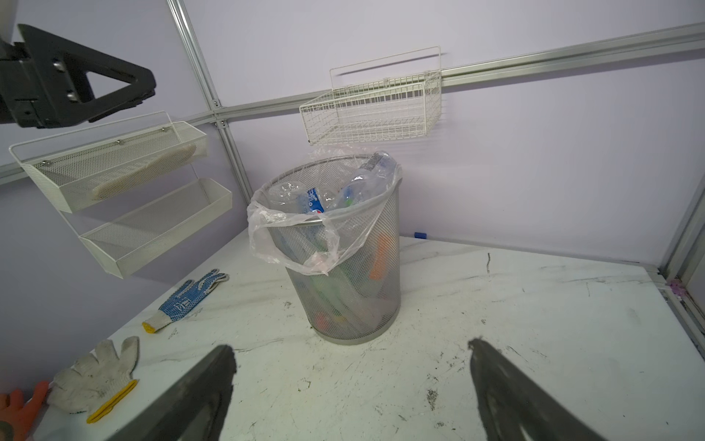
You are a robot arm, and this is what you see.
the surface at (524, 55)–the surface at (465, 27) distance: 120 millimeters.
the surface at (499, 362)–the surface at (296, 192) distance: 492 millimeters.
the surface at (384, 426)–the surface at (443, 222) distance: 481 millimeters.
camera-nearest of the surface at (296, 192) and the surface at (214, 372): The surface at (214, 372).
